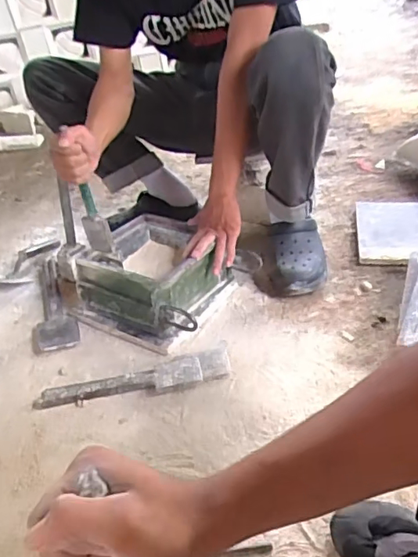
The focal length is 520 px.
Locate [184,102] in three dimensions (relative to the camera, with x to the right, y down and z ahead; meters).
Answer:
(-0.054, -0.384, 1.143)

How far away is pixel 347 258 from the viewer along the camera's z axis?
115.7 centimetres

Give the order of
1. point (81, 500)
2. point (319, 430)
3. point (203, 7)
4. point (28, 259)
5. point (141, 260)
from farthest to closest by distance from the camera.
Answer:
point (28, 259) > point (141, 260) > point (203, 7) > point (319, 430) > point (81, 500)

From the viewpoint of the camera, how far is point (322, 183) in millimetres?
1467

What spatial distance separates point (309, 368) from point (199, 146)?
0.58 m

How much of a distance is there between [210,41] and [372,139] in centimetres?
89.6

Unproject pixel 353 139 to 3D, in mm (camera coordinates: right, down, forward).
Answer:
(487, -469, 1762)

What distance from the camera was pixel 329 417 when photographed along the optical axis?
33.8 cm

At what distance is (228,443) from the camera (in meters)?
0.79

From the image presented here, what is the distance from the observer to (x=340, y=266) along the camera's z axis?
1.13 metres

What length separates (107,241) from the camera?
0.97m

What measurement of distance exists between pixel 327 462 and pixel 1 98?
2168mm

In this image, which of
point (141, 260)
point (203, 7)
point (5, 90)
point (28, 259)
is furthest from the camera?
point (5, 90)

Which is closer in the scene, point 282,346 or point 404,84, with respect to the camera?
point 282,346

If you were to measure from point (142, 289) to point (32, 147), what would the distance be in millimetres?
1156

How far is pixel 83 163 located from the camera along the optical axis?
85.2 centimetres

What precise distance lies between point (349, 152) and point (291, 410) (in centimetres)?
107.3

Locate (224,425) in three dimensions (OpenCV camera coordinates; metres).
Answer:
(0.024, 0.228, 0.815)

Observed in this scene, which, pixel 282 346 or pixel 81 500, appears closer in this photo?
pixel 81 500

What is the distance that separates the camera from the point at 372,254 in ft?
3.64

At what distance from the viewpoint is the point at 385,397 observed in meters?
0.33

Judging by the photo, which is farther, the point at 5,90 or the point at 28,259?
the point at 5,90

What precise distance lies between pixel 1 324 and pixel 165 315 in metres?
0.36
